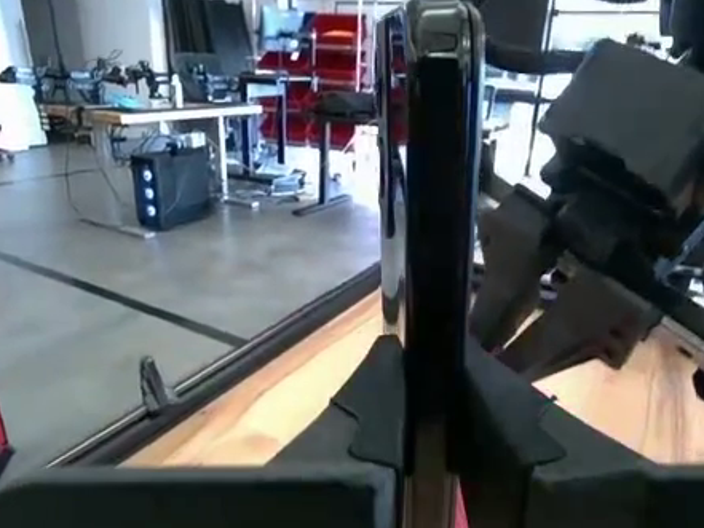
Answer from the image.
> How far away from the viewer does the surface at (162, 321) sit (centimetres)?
239.5 cm
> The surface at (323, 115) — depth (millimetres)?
3897 mm
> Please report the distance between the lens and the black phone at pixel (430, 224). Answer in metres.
0.077 m
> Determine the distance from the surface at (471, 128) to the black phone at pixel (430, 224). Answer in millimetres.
15 mm
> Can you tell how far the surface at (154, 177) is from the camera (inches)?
139.7 in
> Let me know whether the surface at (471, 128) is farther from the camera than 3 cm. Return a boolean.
true
